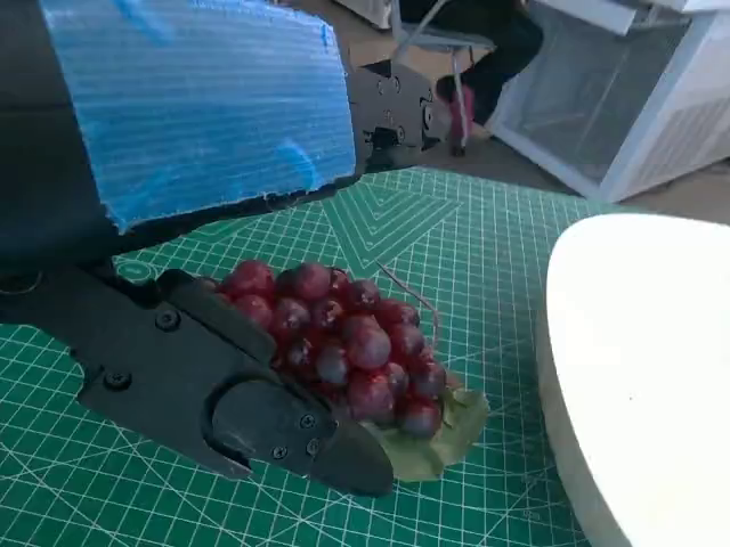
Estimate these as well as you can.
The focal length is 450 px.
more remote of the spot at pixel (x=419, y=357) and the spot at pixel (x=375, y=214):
the spot at pixel (x=375, y=214)
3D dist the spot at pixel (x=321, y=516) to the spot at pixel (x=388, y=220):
8.3 inches
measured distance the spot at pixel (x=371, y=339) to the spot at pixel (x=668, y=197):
98.7 inches
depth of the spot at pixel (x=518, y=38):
76.0 inches
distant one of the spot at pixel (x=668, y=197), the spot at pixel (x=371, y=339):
the spot at pixel (x=668, y=197)
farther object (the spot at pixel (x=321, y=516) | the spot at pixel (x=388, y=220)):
the spot at pixel (x=388, y=220)
